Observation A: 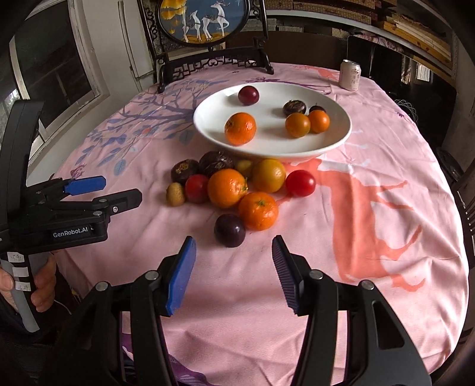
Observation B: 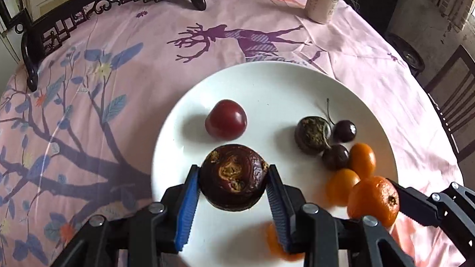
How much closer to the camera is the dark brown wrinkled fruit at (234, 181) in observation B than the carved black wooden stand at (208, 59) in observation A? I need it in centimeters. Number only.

40.1

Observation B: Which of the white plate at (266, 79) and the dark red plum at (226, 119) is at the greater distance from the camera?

white plate

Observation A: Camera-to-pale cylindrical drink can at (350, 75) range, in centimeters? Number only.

35.6

